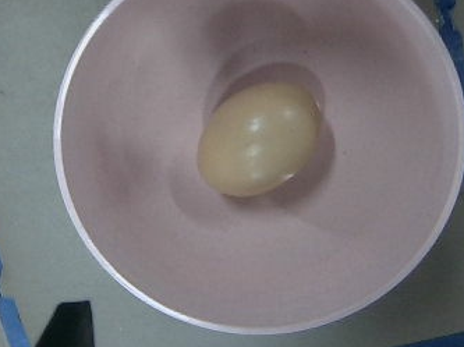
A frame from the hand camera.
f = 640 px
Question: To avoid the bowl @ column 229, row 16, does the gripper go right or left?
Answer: Right.

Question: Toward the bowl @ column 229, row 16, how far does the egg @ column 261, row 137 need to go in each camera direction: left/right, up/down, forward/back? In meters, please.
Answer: Left by 0.013 m, up by 0.049 m, forward by 0.009 m.

